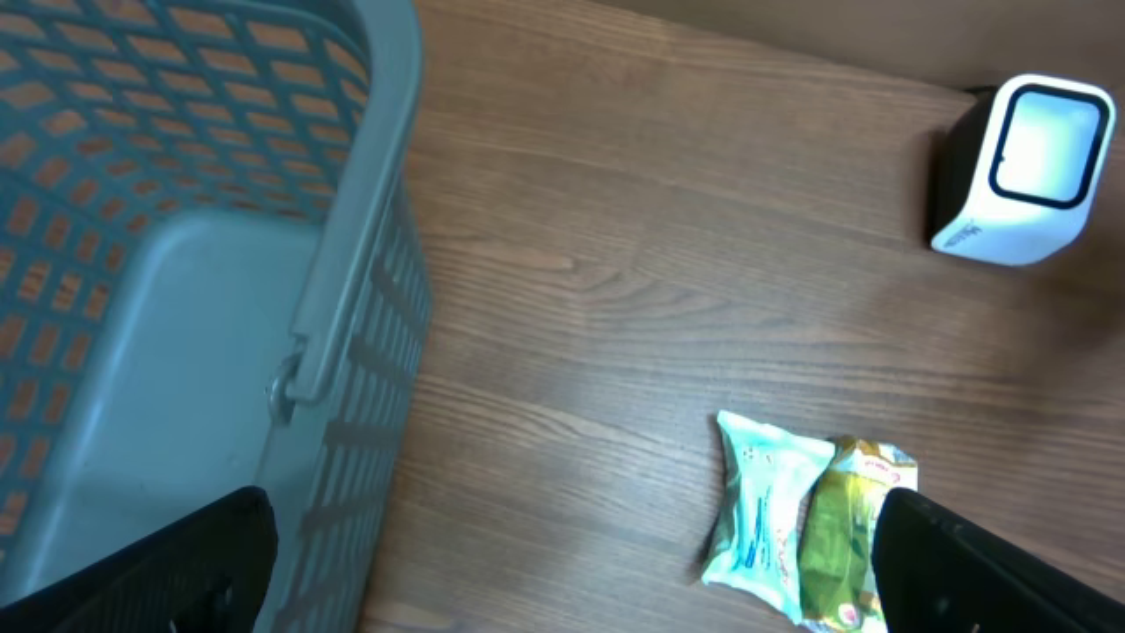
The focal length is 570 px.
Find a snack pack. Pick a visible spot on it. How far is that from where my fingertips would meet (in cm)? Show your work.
Where the fingertips would meet: pixel (560, 521), depth ≈ 9.5 cm
Snack pack: pixel (779, 459), depth ≈ 41.5 cm
Forward = object depth − fingertip depth = 41.5 − 9.5 = 32.0 cm
Right of the fingertips ≈ 15.7 cm
Down from the fingertips ≈ 6.9 cm
Straight-line distance = √(forward² + right² + down²) = √(32.0² + 15.7² + 6.9²) = 36.3 cm
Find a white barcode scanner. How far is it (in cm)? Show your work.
Position in the image: (1022, 159)
Opposite edges: (996, 262), (1043, 76)
Size in the image = √((1043 − 996)² + (262 − 76)²) = 192 px
Physical size ≈ 14.1 cm
Depth = focal length × physical size ÷ size in the image = 570 × 14.1 ÷ 192 = 41.9 cm
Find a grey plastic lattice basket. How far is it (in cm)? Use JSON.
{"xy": [217, 287], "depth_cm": 45.5}
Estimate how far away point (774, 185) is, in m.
0.497
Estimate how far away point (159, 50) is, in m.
0.291
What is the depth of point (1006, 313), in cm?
47.2
